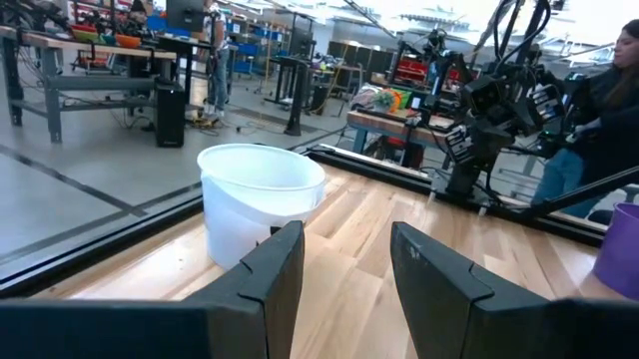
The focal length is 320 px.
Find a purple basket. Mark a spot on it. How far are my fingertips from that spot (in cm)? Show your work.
Where the fingertips would meet: pixel (351, 238), depth ≈ 11.0 cm
Purple basket: pixel (615, 269), depth ≈ 49.1 cm
Ahead = object depth - fingertip depth = 49.1 - 11.0 = 38.1 cm
Right of the fingertips ≈ 44.1 cm
Down from the fingertips ≈ 11.5 cm
Total distance = √(ahead² + right² + down²) = √(38.1² + 44.1² + 11.5²) = 59.4 cm
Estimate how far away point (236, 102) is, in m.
5.37
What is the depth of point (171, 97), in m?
3.20
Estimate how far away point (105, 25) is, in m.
3.39
